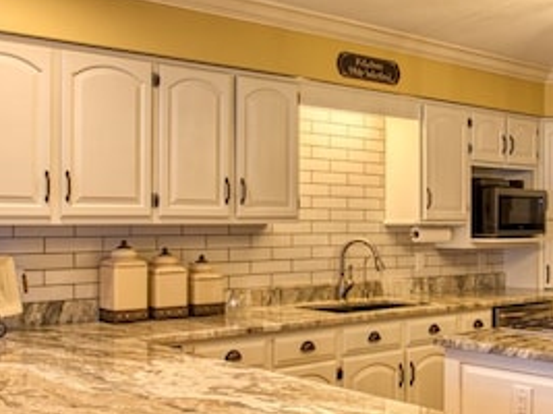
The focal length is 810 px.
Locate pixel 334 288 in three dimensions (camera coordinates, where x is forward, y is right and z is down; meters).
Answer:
(4.73, 0.34, 0.48)

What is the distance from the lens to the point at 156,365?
2.62 meters

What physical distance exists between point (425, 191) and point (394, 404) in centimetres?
296

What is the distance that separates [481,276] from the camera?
5.55 metres

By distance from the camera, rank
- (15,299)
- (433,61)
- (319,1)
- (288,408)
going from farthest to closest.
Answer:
(433,61), (319,1), (15,299), (288,408)

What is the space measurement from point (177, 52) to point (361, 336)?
1631 mm

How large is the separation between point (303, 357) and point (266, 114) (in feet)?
4.02

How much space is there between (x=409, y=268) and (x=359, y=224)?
0.48 m

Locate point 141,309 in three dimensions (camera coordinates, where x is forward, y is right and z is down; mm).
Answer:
(3781, -609, 473)

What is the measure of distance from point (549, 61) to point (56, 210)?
3415mm

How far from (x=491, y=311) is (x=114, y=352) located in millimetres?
2616

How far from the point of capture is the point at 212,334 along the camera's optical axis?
346 centimetres

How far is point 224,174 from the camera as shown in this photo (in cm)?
396

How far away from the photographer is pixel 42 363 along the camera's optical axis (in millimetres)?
2708

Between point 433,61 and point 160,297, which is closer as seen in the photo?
point 160,297

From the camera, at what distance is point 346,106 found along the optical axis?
4497 mm

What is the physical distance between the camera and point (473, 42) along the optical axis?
481 cm

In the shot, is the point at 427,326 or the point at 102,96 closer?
the point at 102,96

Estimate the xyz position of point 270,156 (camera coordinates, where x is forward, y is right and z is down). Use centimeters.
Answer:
(414, -2, -25)

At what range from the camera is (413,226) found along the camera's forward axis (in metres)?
5.03

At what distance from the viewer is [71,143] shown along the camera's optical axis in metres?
3.50

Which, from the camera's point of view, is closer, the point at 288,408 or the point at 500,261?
the point at 288,408

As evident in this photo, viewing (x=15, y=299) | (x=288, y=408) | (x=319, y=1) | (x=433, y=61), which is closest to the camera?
(x=288, y=408)
